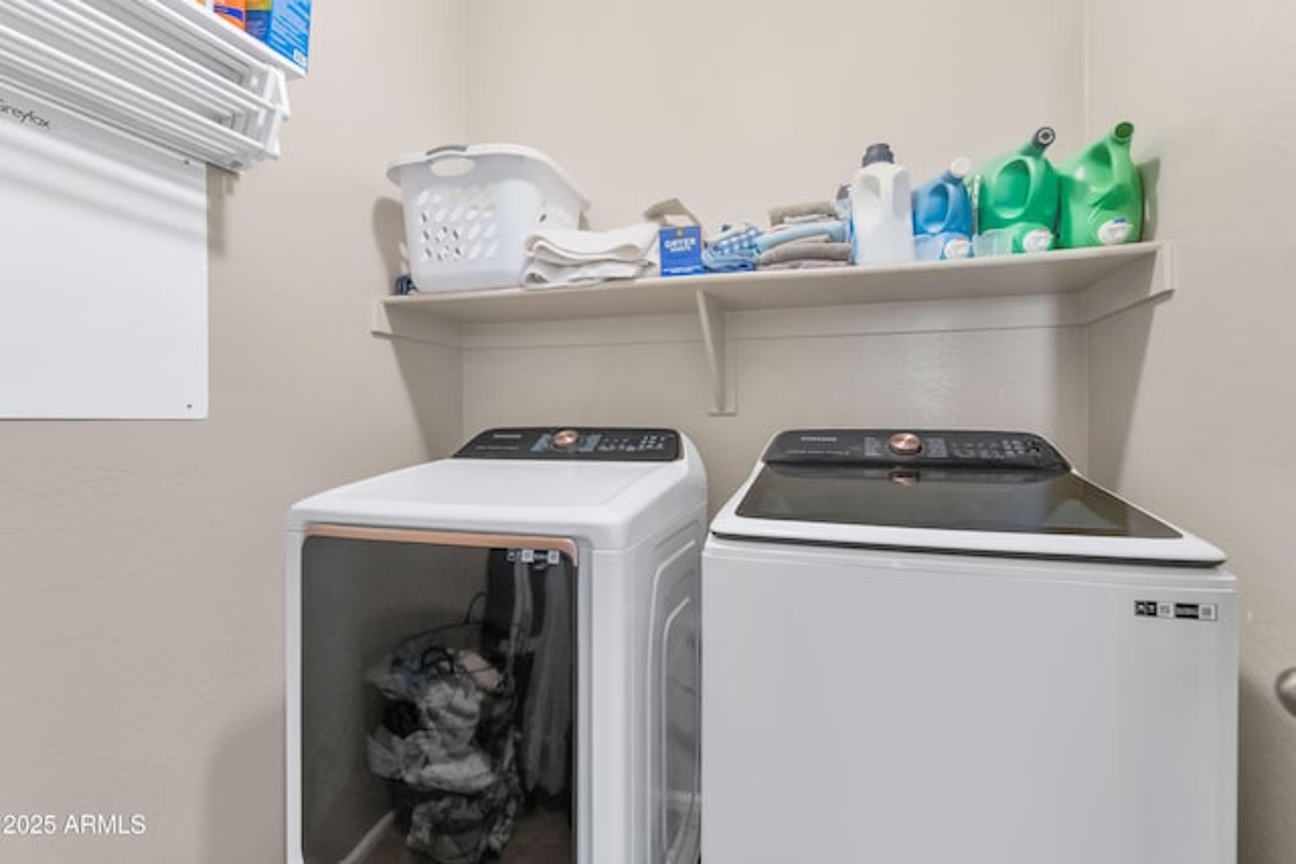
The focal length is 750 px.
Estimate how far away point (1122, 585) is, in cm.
102.1
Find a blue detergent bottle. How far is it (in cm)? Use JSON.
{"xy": [944, 215], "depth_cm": 161.8}
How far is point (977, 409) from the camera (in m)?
1.83
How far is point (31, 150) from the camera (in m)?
1.16
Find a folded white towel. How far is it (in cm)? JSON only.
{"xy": [594, 243], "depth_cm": 174.5}
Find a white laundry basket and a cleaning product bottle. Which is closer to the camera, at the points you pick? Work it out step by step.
White laundry basket: at (478, 213), depth ≈ 176.5 cm
Cleaning product bottle: at (1100, 193), depth ≈ 145.3 cm
Compare the depths: 145.3 < 176.5
Closer to the camera: cleaning product bottle
